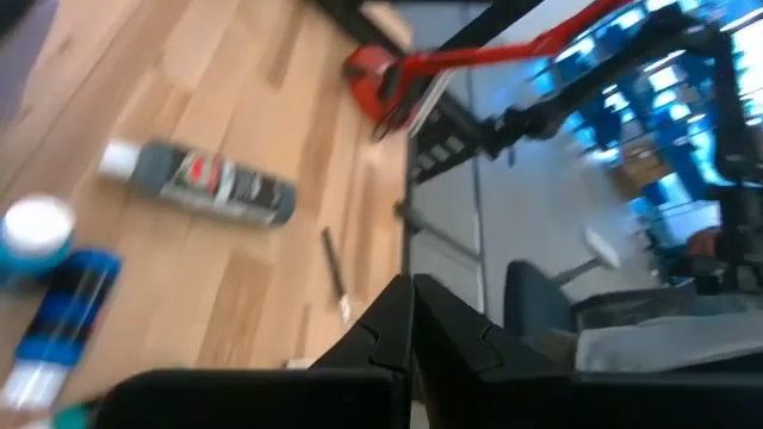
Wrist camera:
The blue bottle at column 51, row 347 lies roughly 25 cm from the fingertips.
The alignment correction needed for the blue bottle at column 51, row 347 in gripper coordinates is 21 cm left and 10 cm down.
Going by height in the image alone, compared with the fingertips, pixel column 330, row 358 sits lower.
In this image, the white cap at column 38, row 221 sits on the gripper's left.
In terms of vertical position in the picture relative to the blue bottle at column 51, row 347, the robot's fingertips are further up.
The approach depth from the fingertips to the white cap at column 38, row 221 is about 9 cm.
